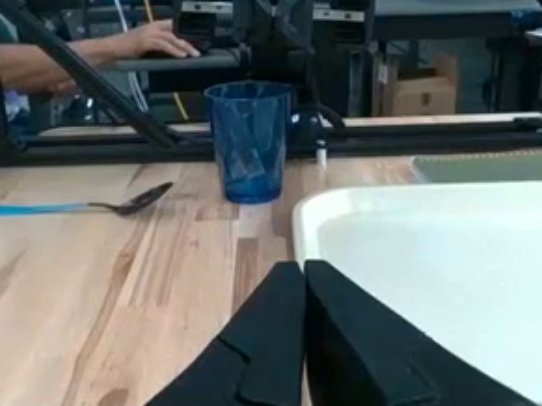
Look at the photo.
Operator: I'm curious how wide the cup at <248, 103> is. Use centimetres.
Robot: roughly 7.1 cm
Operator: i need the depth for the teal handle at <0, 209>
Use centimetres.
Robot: roughly 63.1 cm
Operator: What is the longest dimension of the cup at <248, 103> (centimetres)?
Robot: roughly 13.0 cm
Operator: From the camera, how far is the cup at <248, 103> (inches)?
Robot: roughly 22.8 in
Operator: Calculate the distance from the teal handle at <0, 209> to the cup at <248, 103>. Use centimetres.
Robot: roughly 28.4 cm
